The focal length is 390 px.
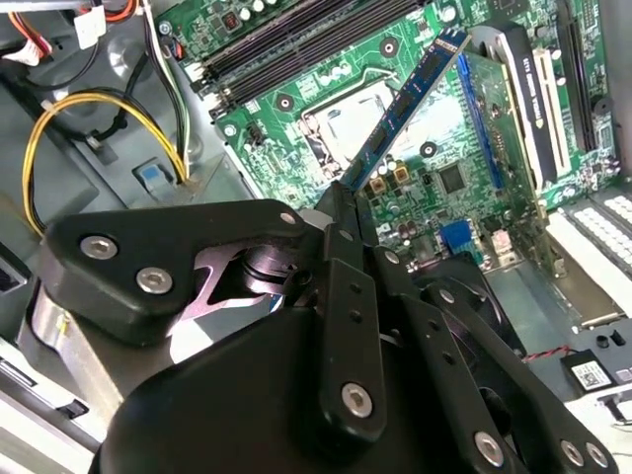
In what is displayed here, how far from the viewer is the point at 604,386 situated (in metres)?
0.18

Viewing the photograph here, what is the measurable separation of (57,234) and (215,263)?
1.34 inches

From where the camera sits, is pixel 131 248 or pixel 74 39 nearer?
pixel 131 248

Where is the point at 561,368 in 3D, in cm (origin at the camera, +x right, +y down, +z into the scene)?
(12.4, 6.8, 19.4)

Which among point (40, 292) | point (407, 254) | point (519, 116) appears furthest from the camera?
point (407, 254)

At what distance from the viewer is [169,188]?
290 millimetres

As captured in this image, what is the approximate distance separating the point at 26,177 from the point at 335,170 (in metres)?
0.19

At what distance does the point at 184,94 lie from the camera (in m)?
0.27

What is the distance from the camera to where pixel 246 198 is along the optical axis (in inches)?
11.59

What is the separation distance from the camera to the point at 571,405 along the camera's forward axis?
0.591 ft

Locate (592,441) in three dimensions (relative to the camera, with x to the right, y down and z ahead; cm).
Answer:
(6.1, 4.5, 8.4)

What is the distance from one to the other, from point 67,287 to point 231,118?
22.0 cm

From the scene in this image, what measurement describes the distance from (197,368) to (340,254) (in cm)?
5.5

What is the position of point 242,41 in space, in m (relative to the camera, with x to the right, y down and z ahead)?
(-0.043, -0.115, 0.232)

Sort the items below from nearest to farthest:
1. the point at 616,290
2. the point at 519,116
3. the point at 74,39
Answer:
1. the point at 519,116
2. the point at 616,290
3. the point at 74,39

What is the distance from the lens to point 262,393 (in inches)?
2.55

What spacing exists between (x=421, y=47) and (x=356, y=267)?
0.19m

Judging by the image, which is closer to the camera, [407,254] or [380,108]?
[380,108]

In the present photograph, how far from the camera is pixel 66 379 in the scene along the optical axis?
0.08m

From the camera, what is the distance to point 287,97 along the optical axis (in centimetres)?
26.1

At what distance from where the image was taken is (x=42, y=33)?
21.8 centimetres

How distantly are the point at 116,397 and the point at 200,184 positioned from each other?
0.664ft

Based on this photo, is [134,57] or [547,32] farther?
[134,57]
